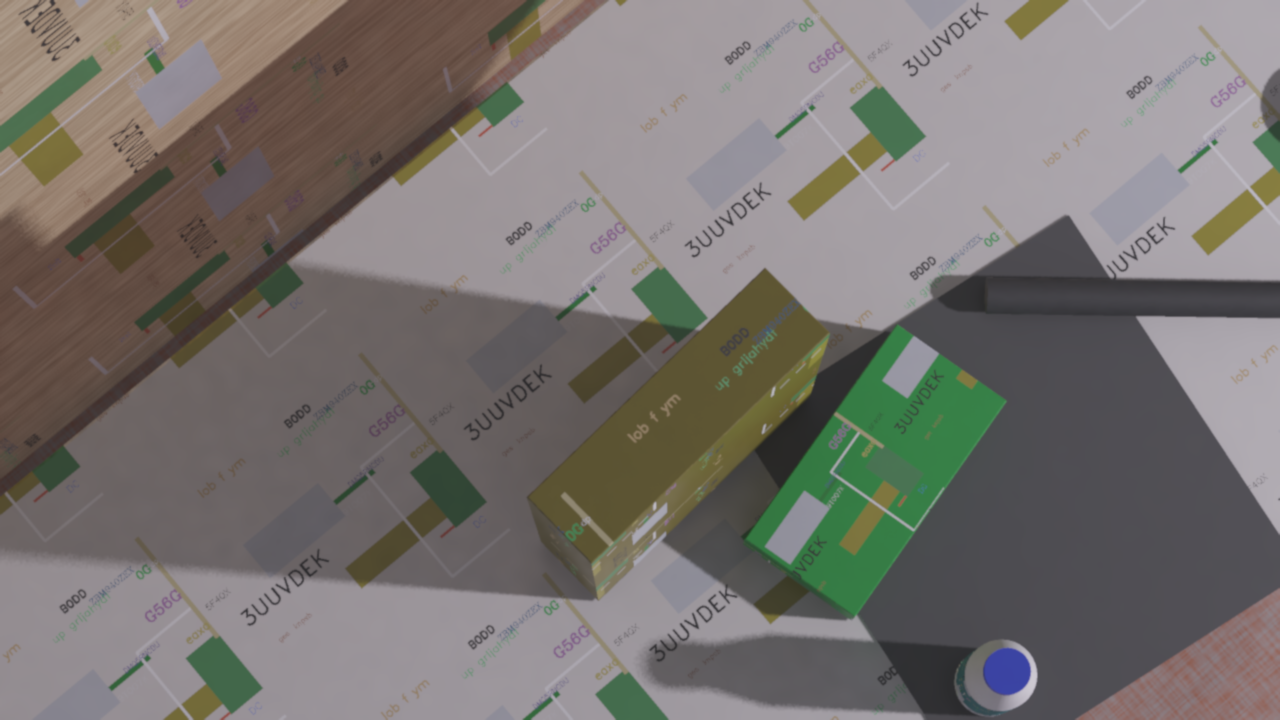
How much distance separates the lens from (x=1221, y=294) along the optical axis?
8.567 ft

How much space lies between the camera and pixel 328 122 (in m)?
3.068

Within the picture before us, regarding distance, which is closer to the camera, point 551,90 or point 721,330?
point 721,330

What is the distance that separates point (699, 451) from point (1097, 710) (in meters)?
1.070

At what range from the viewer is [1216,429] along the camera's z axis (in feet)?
8.617

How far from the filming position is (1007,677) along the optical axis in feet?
8.065

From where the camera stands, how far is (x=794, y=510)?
2.578 meters

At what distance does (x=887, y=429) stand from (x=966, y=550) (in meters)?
0.104

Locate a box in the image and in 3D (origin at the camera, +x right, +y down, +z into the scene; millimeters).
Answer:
[680, 434], at (24, 45, 2314)

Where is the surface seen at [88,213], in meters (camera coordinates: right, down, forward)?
(-0.398, -0.106, 2.767)

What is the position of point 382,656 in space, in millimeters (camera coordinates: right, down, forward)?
(-175, 201, 2607)

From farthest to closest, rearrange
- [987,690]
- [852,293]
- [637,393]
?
[852,293] > [987,690] > [637,393]

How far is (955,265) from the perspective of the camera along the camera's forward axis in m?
2.642

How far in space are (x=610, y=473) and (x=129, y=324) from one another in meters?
0.954

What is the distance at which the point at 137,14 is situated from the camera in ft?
7.980

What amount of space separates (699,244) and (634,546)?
0.893 ft

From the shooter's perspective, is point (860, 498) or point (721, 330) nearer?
point (721, 330)

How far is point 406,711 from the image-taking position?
8.537 ft
